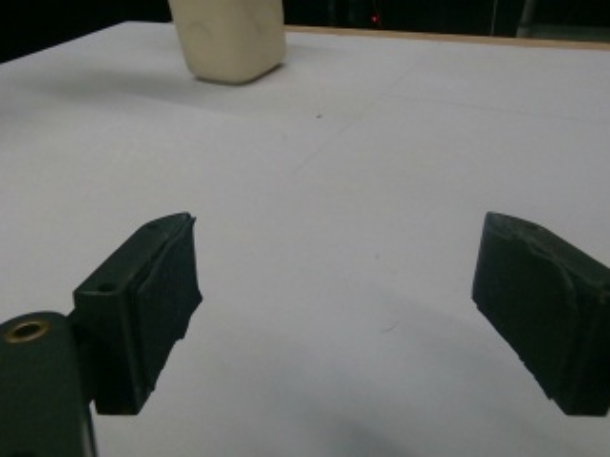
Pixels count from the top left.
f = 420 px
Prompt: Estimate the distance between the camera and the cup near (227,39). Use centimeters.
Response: It's roughly 35 cm from the lens.

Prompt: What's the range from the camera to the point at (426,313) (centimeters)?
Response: That's 17 cm.

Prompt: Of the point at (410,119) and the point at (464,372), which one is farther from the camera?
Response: The point at (410,119) lies farther out.

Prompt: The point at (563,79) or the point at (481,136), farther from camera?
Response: The point at (563,79) is further.

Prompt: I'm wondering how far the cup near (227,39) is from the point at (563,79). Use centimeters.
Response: Around 27 cm.

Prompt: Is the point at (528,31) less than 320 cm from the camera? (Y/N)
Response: Y

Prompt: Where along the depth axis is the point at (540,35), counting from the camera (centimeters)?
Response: It's about 139 cm away.

